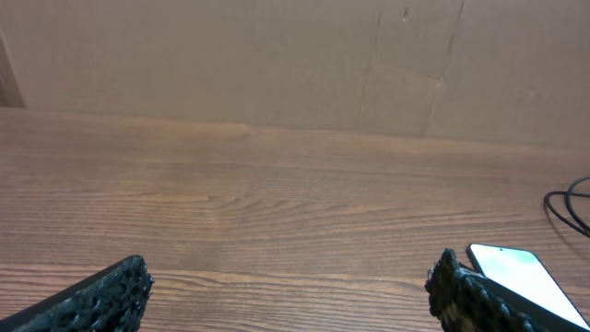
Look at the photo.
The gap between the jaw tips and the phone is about 13.2in.
